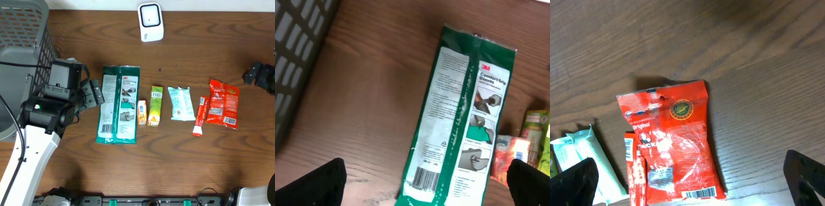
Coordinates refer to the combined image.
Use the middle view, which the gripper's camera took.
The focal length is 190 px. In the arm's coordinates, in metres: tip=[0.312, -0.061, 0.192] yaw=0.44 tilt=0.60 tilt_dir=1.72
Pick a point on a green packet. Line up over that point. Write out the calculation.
Green packet: pixel (461, 114)
Going straight down, the gripper lands at: (399, 138)
Gap right in the image ≈ 0.096 m
Gap up in the image ≈ 0.039 m
Image right, in the arm's axes = (cos(yaw), sin(yaw)) = (cos(0.44), sin(0.44)) = (0.905, 0.426)
Image up, in the arm's axes = (-sin(yaw), cos(yaw)) = (-0.426, 0.905)
Move = gap right × image right + gap up × image up = 0.096 × (0.905, 0.426) + 0.039 × (-0.426, 0.905) = (0.070, 0.076) m
Target = tip + move = (0.312, -0.061) + (0.070, 0.076) = (0.382, 0.015) m
Distance to move = √(0.070² + 0.076²) = 0.103 m
Already lined up (within 0.02 m)? 0.103 ≥ 0.02, so no
